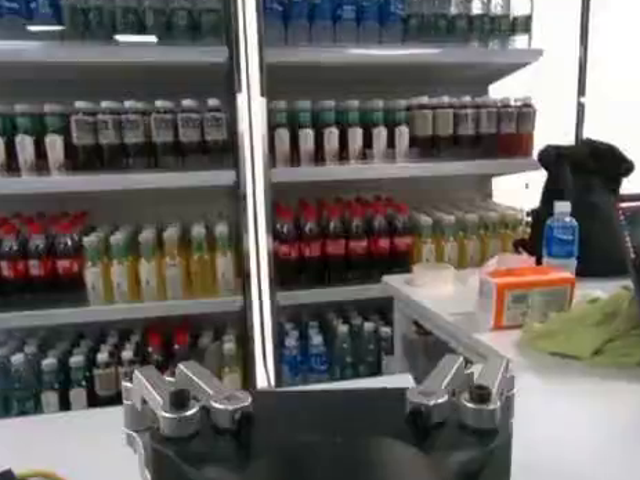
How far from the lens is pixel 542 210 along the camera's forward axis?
1.23 meters

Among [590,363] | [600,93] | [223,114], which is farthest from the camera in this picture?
[600,93]

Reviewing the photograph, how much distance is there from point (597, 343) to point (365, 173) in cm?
84.8

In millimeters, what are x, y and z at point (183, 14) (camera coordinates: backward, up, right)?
(-1280, 630, -384)

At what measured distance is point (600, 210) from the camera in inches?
45.61

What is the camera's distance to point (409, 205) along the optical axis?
1726 millimetres

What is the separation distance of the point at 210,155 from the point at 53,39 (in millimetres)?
528

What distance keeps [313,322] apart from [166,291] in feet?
1.58

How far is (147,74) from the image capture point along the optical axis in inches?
55.34

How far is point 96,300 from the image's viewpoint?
1.25 metres

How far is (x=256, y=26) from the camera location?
1179 millimetres

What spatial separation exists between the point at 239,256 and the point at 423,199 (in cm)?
78.4

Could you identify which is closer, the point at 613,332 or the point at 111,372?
the point at 613,332

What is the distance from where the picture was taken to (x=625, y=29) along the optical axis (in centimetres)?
217.3

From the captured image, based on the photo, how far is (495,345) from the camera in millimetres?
738

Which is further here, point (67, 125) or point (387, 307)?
point (387, 307)

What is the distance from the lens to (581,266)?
46.01 inches

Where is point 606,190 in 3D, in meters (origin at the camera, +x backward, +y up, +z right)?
(-1.256, 0.133, 0.770)

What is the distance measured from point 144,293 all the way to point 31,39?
0.76m

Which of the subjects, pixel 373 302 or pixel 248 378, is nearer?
pixel 248 378

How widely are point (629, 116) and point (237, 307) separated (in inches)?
82.53

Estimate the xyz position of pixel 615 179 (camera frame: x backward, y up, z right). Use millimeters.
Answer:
(-1319, 171, 835)

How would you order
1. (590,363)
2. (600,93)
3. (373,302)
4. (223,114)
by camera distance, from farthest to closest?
1. (600,93)
2. (373,302)
3. (223,114)
4. (590,363)
